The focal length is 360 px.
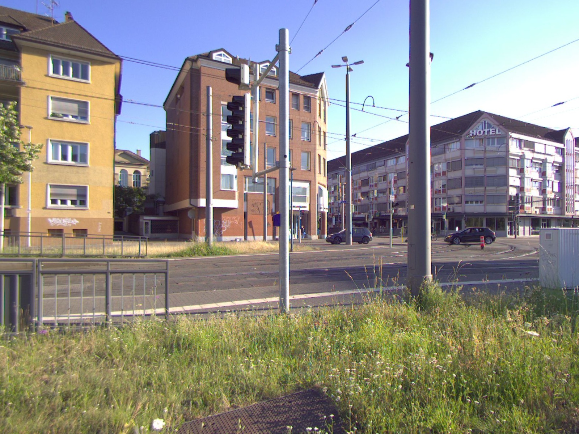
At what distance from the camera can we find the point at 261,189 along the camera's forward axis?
38368 millimetres

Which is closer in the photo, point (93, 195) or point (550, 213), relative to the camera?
point (93, 195)

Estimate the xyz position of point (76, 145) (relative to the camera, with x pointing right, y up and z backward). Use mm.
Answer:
(-17153, 5534, -29523)

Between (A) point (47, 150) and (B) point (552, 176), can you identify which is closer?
(A) point (47, 150)

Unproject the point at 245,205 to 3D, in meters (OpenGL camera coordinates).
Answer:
(-4.62, 1.19, -37.61)

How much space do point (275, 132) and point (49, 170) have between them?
29.3 m

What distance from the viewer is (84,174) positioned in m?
29.6

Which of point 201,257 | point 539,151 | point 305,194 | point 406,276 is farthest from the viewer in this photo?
point 539,151

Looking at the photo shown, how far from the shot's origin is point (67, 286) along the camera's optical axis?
8.17m

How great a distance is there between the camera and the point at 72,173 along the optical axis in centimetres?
2919

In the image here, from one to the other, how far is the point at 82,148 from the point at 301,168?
69.2 ft

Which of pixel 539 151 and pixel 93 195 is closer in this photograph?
pixel 93 195

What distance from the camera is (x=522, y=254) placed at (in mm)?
16002

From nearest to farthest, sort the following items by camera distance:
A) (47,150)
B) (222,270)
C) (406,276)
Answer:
(406,276)
(222,270)
(47,150)

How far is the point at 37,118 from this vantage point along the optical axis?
2822 cm

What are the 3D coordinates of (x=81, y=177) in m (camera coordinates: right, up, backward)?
(-16.72, 3.09, -29.43)

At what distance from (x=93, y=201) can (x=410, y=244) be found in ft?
98.6

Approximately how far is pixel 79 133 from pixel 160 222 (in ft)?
74.4

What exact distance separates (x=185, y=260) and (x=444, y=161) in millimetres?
58717

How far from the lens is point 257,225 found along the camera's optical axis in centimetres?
3799

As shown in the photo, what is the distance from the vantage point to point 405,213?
5.93 metres

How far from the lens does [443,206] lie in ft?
205

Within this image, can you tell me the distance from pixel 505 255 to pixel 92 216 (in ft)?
96.6
